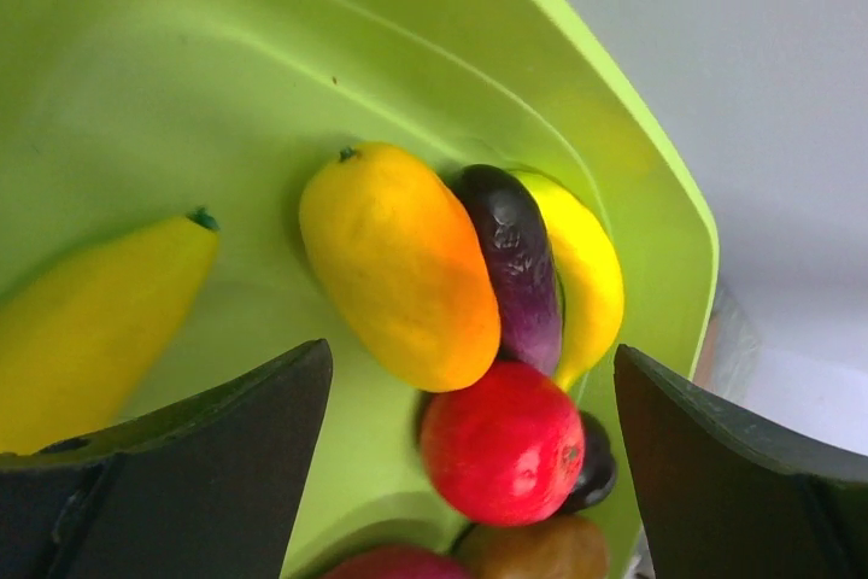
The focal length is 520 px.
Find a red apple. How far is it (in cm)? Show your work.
Position in the image: (500, 440)
Edges: (434, 488), (576, 408)
Size in the image = √((576 - 434)² + (488 - 408)²) = 163 px
Physical size ≈ 7.6 cm
Distance from the camera = focal length · physical size / size in the image = 520 · 7.6 / 163 = 24.2 cm
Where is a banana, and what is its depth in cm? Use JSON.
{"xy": [592, 285], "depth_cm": 28.2}
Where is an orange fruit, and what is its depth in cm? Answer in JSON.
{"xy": [393, 252], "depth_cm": 16.3}
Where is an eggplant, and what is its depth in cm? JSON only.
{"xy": [515, 259], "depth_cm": 21.9}
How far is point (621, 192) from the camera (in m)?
0.253
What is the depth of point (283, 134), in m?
0.172
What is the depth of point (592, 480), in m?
0.303
